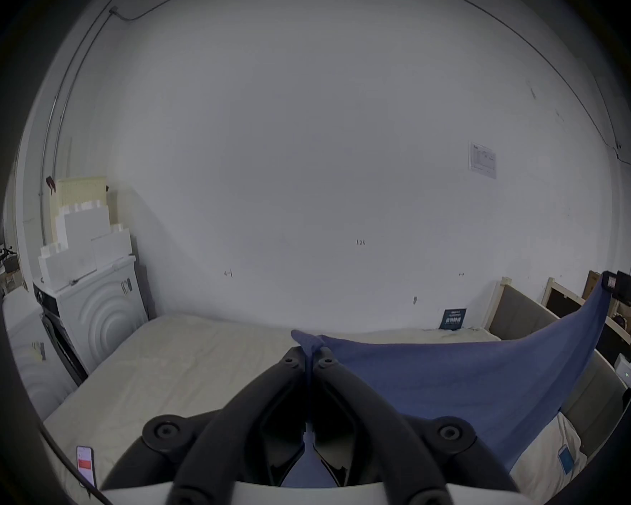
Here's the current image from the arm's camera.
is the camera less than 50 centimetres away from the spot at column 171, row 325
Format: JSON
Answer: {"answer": false}
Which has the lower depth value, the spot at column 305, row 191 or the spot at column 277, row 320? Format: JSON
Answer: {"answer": "spot at column 305, row 191"}
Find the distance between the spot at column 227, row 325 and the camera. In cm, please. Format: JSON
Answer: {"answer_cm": 94.3}
